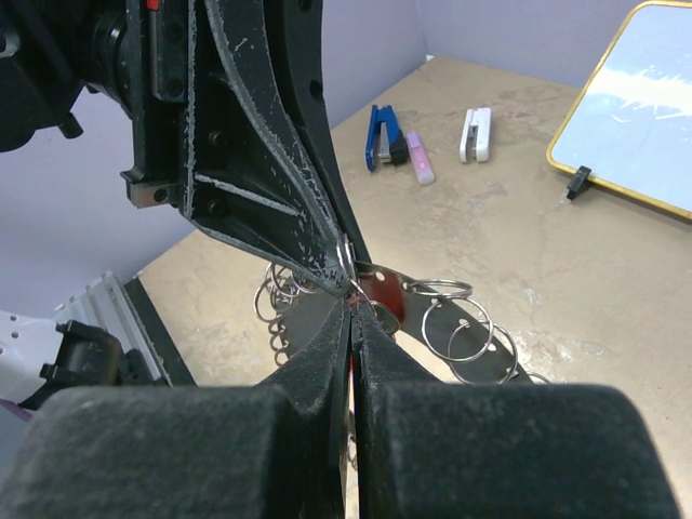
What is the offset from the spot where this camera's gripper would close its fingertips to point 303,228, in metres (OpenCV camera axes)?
(-0.018, -0.030, 0.011)

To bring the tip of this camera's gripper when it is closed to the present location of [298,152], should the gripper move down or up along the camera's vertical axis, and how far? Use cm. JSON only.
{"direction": "up", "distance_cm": 5.7}

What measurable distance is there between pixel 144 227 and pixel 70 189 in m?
0.120

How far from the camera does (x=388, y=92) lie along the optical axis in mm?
818

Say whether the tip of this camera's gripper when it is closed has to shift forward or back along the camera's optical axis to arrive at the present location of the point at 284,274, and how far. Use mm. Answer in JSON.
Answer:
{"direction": "forward", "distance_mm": 38}

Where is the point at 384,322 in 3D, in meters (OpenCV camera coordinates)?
(0.011, 0.021, 0.156)

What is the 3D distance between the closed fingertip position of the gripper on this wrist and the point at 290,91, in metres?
0.086

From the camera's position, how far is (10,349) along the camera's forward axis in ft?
1.172

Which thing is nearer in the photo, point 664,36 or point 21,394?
point 21,394

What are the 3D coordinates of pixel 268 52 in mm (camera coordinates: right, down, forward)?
(-32, -82, 162)

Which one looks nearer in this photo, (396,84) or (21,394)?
(21,394)

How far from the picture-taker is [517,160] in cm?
59.7

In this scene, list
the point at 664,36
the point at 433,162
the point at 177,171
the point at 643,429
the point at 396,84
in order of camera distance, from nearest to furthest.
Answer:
the point at 643,429 < the point at 177,171 < the point at 664,36 < the point at 433,162 < the point at 396,84

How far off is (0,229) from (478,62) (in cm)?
82.2

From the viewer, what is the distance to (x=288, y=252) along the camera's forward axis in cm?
17.0

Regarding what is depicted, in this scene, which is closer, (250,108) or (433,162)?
(250,108)

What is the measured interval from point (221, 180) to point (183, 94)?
0.034 metres

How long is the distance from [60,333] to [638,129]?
2.126 feet

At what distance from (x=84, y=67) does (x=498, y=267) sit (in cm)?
43.0

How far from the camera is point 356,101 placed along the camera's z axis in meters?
0.831

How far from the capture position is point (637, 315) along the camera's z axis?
0.411 meters

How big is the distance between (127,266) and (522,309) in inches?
24.48

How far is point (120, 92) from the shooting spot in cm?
19.0

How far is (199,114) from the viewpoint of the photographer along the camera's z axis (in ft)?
0.521

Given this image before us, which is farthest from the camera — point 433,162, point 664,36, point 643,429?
point 433,162

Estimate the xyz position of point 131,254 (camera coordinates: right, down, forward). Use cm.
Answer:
(-37.2, -1.8, 70.7)

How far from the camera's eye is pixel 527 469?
3.1 centimetres
